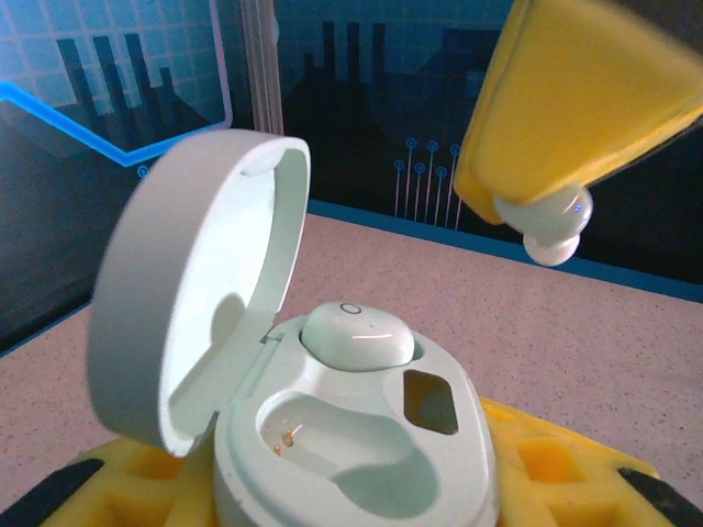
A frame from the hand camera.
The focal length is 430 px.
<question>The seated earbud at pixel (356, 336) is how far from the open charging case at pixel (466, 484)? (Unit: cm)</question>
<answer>Straight line: 2.9 cm.</answer>
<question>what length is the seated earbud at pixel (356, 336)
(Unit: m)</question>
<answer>Best guess, 0.020 m.</answer>
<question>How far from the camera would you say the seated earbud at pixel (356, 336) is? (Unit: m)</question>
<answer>Its depth is about 0.074 m.</answer>
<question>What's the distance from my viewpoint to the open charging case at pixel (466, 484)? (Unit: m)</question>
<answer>About 0.053 m.</answer>
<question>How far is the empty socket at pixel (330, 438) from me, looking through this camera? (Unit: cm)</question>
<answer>Approximately 5.9 cm.</answer>
